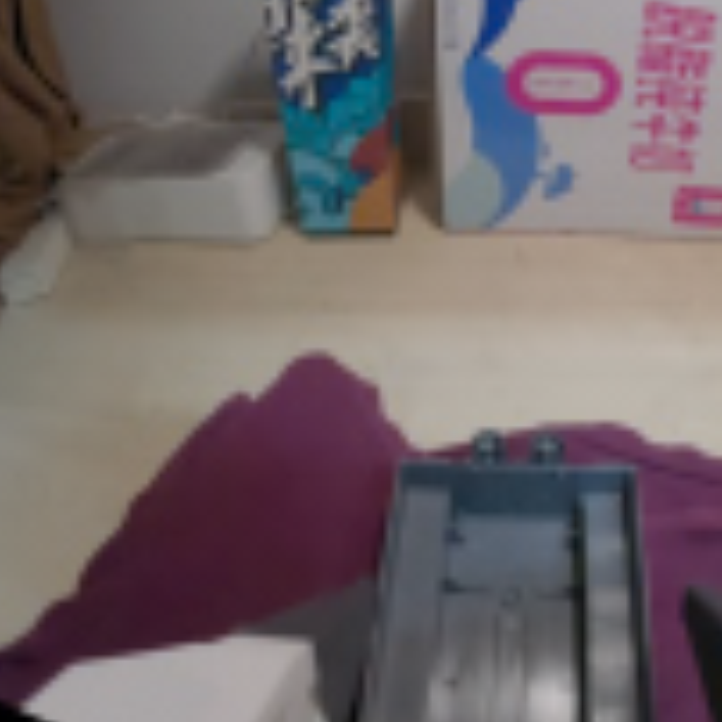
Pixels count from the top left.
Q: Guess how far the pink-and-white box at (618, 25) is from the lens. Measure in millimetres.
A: About 303 mm
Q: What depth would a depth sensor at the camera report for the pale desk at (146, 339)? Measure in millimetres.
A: About 401 mm
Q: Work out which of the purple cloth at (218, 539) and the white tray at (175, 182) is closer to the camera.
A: The purple cloth
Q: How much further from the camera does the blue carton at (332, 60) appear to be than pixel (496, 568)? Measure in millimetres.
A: About 117 mm
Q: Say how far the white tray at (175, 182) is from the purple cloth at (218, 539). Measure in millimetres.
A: About 283 mm
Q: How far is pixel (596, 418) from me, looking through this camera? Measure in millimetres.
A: About 301 mm
